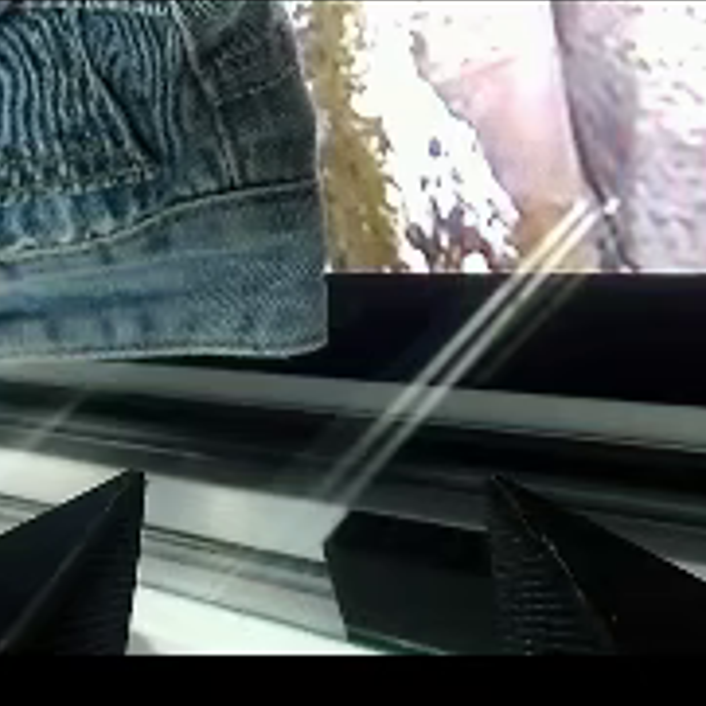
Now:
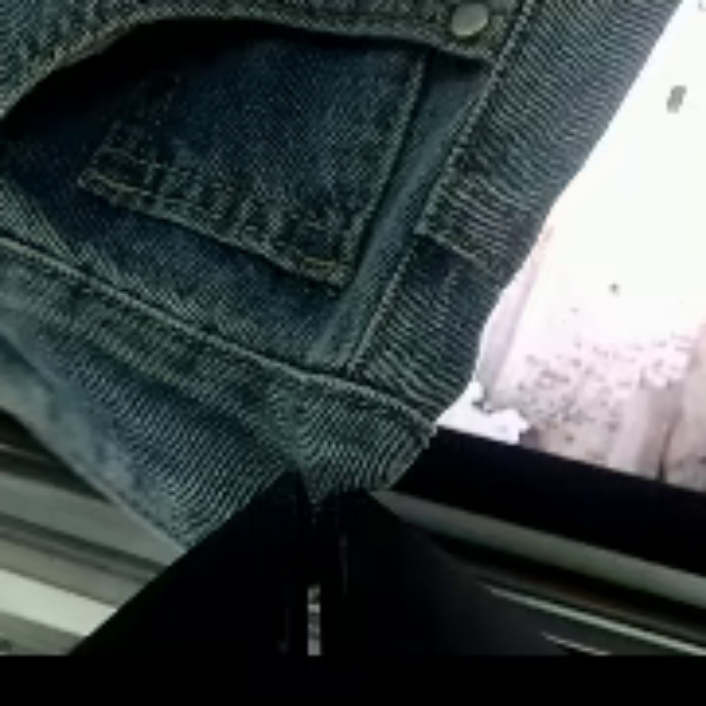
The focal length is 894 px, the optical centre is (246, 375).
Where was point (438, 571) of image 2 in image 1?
on the gripper
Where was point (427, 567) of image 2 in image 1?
on the gripper
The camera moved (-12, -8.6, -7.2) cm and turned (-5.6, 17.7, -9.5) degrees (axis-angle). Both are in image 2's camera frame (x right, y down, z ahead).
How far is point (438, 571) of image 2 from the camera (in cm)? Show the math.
In image 1: it moves with the camera, so can't triangulate
Depth ≈ 12.5 cm
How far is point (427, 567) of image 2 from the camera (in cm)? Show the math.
In image 1: it moves with the camera, so can't triangulate
Depth ≈ 12.7 cm
